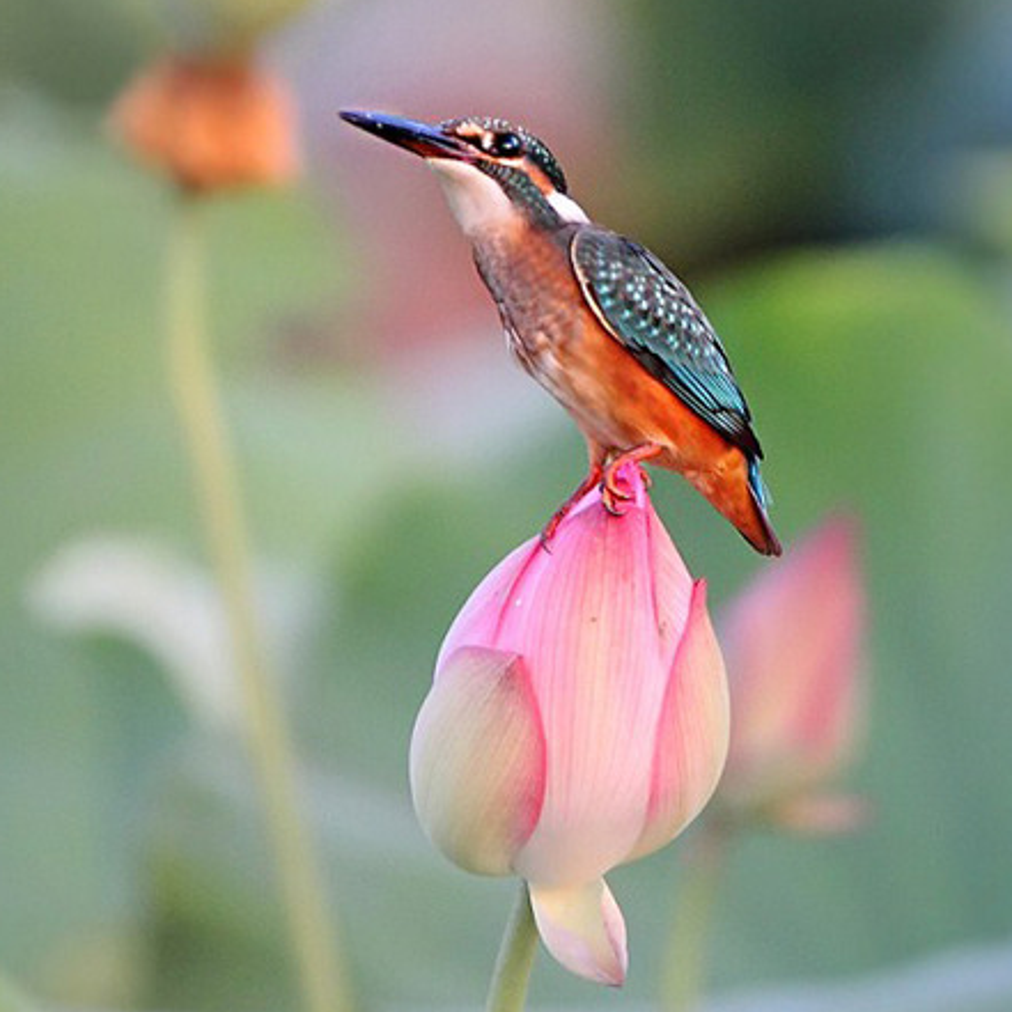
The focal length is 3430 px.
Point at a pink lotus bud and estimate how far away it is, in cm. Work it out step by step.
Location: (572, 719)
Edge pixels: (549, 948), (627, 466)
Apparent span = sqrt((627 - 549)^2 + (948 - 466)^2) = 488 px
Actual span ≈ 12.0 cm
Depth = focal length * actual span / apparent span = 3430 * 12.0 / 488 = 84.3 cm
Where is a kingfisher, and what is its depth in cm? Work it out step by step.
Location: (595, 317)
Edge pixels: (366, 111), (779, 551)
Apparent span = sqrt((779 - 366)^2 + (551 - 111)^2) = 603 px
Actual span ≈ 14.7 cm
Depth = focal length * actual span / apparent span = 3430 * 14.7 / 603 = 83.6 cm
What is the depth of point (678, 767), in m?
0.844
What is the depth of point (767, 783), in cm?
111.8
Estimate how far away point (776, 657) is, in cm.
110.3
